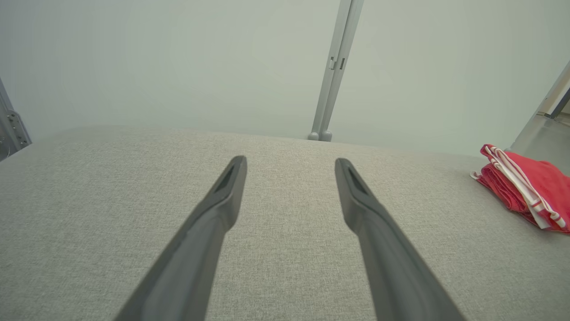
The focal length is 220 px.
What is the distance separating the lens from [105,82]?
60.1 cm

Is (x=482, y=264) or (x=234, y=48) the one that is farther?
(x=234, y=48)

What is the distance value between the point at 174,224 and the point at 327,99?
0.62 meters

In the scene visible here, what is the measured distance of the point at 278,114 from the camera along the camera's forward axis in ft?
2.39

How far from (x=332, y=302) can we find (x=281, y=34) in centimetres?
62.7

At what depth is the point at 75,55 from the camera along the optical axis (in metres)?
0.55

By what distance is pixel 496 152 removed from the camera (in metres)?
0.38

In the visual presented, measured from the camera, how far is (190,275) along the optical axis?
59mm

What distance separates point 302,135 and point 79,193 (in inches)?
24.73

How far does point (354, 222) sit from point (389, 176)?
0.33 m

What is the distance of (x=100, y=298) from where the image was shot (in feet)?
0.57

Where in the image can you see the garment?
(531, 187)

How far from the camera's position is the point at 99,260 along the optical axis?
195mm

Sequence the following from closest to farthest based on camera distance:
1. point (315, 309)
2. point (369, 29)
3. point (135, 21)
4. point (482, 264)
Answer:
point (315, 309) → point (482, 264) → point (135, 21) → point (369, 29)

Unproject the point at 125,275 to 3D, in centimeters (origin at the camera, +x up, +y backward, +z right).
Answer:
(-10.0, -19.0, -14.0)

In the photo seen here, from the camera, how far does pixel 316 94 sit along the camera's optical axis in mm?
713

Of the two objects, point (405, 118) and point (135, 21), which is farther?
point (405, 118)

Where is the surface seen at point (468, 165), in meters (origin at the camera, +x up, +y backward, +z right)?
(-0.011, -0.487, 0.413)
